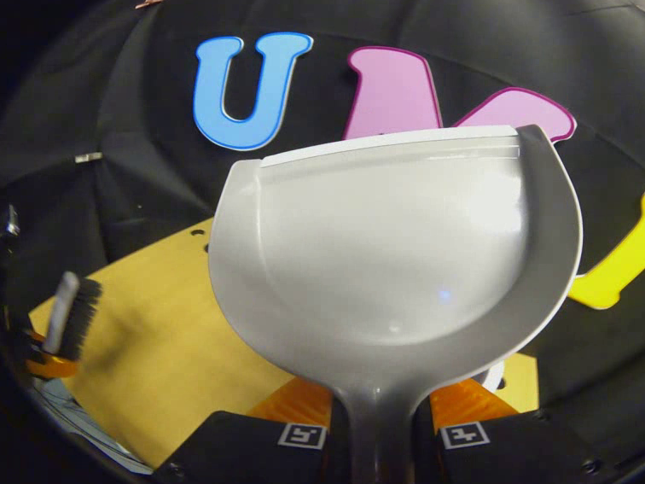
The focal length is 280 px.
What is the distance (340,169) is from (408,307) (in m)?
0.102

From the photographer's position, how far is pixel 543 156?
11.2 centimetres

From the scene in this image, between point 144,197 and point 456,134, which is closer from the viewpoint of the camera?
point 456,134

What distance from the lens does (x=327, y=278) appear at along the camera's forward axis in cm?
15.7

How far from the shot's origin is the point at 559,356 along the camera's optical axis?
0.425 meters

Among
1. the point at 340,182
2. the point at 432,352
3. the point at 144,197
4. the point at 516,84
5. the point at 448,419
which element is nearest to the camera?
the point at 448,419

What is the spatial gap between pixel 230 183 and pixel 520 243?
17.9 centimetres

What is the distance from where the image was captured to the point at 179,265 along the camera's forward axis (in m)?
0.622

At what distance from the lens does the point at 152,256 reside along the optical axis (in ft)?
2.084

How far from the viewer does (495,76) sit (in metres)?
0.277

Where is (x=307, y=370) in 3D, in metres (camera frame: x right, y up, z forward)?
(-0.009, -0.066, 0.113)

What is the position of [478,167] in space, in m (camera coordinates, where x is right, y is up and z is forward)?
(0.088, 0.050, 0.134)

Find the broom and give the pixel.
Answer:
(70, 313)

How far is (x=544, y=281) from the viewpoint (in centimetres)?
9.5

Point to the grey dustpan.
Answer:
(392, 247)

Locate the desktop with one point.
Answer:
(171, 349)

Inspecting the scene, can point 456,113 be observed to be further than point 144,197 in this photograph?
No

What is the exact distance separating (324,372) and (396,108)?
1.384 feet

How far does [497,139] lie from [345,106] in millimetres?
376

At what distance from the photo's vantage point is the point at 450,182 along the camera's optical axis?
139 mm
